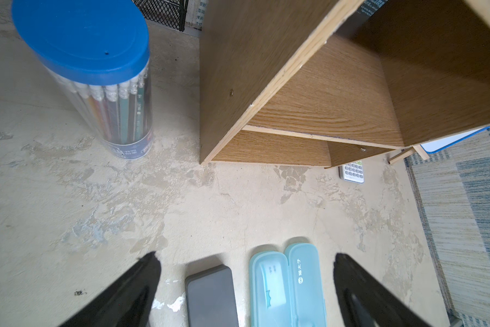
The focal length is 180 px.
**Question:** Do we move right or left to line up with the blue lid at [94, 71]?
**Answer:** left

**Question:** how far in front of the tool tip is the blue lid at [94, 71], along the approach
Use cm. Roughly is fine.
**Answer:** roughly 6 centimeters

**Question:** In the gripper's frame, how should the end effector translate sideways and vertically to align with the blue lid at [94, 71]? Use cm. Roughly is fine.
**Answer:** left 9 centimeters / up 8 centimeters

